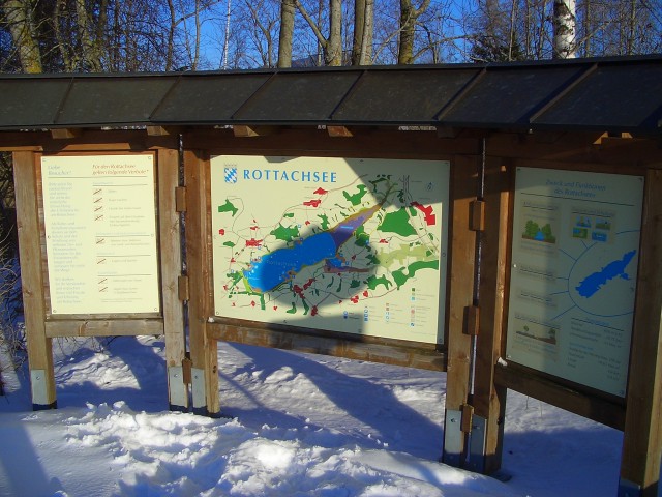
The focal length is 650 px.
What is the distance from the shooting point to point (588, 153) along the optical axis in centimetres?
360

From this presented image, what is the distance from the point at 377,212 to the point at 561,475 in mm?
2321

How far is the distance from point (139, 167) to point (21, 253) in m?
1.22

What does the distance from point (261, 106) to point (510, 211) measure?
71.1 inches

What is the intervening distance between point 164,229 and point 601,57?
3.37 meters

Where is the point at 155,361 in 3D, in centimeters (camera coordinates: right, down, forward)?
(-205, 132, 759)

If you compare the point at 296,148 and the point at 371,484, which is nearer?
the point at 371,484

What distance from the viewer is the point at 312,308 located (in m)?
4.91

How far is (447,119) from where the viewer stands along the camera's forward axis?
377 cm

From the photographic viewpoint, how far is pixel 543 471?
4.78m

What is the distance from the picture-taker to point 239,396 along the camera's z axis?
641 centimetres

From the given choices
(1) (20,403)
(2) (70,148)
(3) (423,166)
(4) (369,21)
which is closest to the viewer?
(3) (423,166)

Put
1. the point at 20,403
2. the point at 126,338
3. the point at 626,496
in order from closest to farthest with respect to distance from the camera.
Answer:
1. the point at 626,496
2. the point at 20,403
3. the point at 126,338

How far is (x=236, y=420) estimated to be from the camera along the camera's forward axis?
5.24 metres

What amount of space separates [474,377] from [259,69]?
266cm

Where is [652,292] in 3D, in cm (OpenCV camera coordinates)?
(168, 23, 339)

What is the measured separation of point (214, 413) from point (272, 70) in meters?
2.84

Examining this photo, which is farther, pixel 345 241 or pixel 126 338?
pixel 126 338

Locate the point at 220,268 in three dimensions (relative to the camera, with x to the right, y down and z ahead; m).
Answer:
(-0.88, 0.16, 5.17)

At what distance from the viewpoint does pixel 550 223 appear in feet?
12.9

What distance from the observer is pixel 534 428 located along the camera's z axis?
18.4 ft

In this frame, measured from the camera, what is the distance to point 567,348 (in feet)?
12.9

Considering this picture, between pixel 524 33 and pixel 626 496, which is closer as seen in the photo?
pixel 626 496
